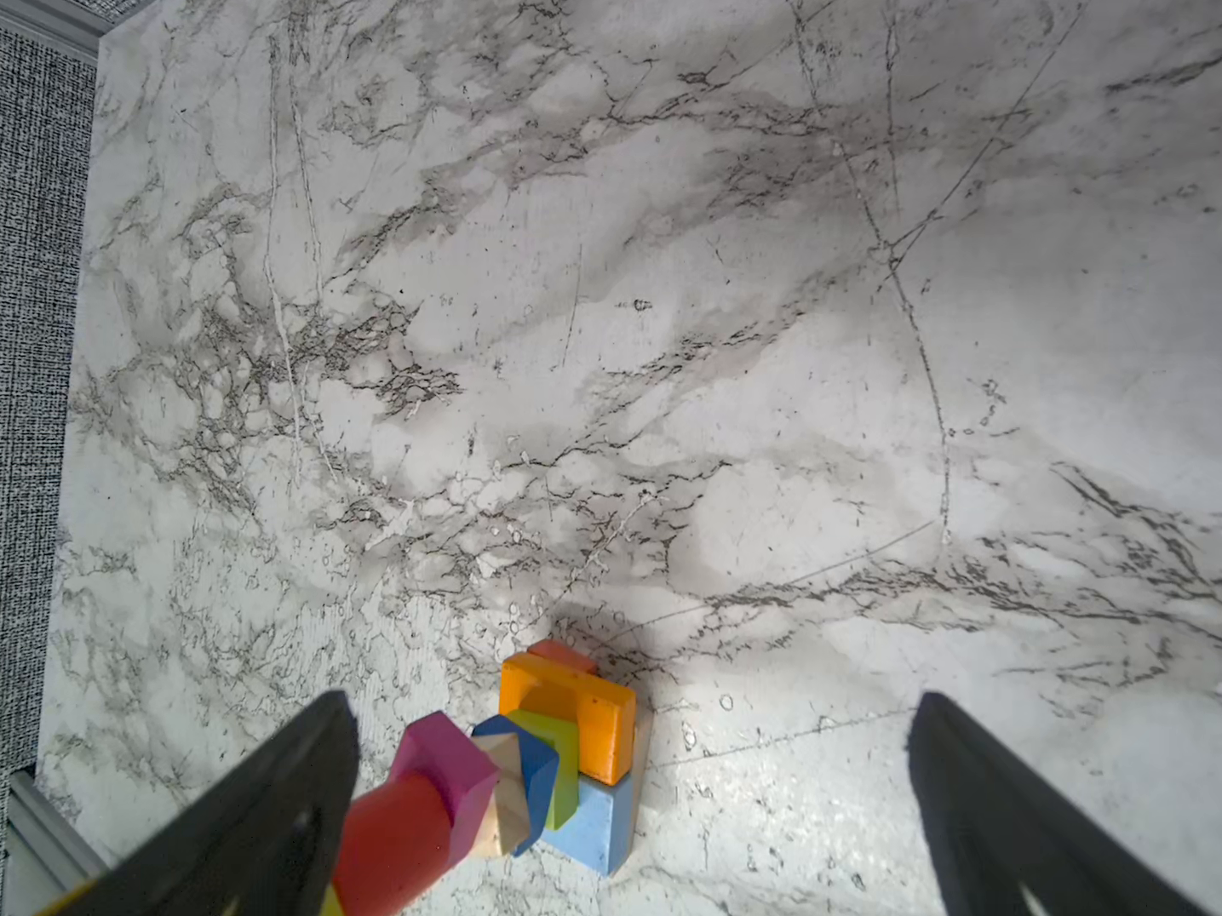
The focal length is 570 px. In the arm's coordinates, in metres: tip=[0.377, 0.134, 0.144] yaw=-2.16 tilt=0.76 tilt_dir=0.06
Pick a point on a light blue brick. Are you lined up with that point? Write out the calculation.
Light blue brick: pixel (592, 823)
Where the gripper would land if it went straight down: (807, 586)
Offset right in the image ≈ -0.075 m
Offset up in the image ≈ -0.082 m
Image right, in the arm's axes = (cos(yaw), sin(yaw)) = (cos(-2.16), sin(-2.16)) = (-0.556, -0.831)
Image up, in the arm's axes = (-sin(yaw), cos(yaw)) = (0.831, -0.556)
Move = offset right · image right + offset up · image up = -0.075 · (-0.556, -0.831) + (-0.082) · (0.831, -0.556) = (-0.026, 0.108) m
Target = tip + move = (0.377, 0.134) + (-0.026, 0.108) = (0.351, 0.242) m
Distance to move = √((-0.026)² + 0.108²) = 0.111 m
Lined up (within 0.02 m)? 0.111 ≥ 0.02, so no
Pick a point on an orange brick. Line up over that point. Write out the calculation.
Orange brick: pixel (575, 708)
Where the gripper would land if it went straight down: (807, 586)
Offset right in the image ≈ -0.083 m
Offset up in the image ≈ -0.046 m
Image right, in the arm's axes = (cos(yaw), sin(yaw)) = (cos(-2.16), sin(-2.16)) = (-0.556, -0.831)
Image up, in the arm's axes = (-sin(yaw), cos(yaw)) = (0.831, -0.556)
Move = offset right · image right + offset up · image up = -0.083 · (-0.556, -0.831) + (-0.046) · (0.831, -0.556) = (0.008, 0.095) m
Target = tip + move = (0.377, 0.134) + (0.008, 0.095) = (0.385, 0.229) m
Distance to move = √(0.008² + 0.095²) = 0.095 m
Lined up to begin with (within 0.02 m)? 0.095 ≥ 0.02, so no
